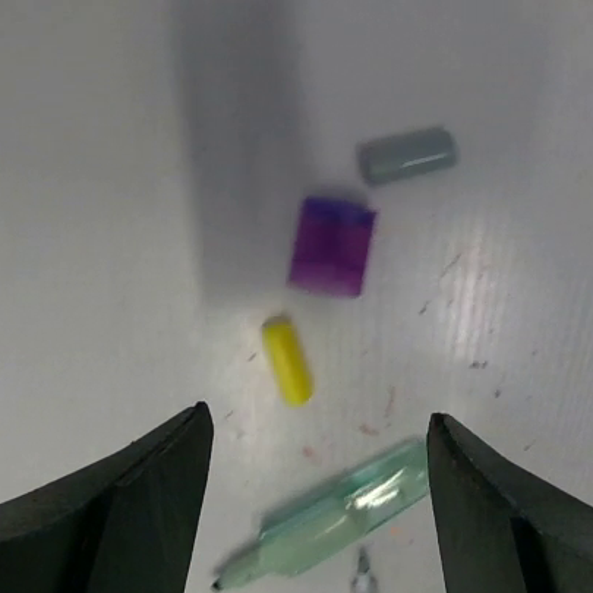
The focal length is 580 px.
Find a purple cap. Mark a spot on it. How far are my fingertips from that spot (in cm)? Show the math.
Where the fingertips would meet: pixel (319, 423), depth ≈ 14.9 cm
Purple cap: pixel (336, 227), depth ≈ 18.9 cm
Forward = object depth − fingertip depth = 18.9 − 14.9 = 4.0 cm
Right of the fingertips ≈ 0.4 cm
Down from the fingertips ≈ -6.0 cm
Straight-line distance = √(forward² + right² + down²) = √(4.0² + 0.4² + (-6.0)²) = 7.2 cm
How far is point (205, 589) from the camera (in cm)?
26.7
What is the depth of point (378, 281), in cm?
21.2
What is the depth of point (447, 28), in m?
0.180
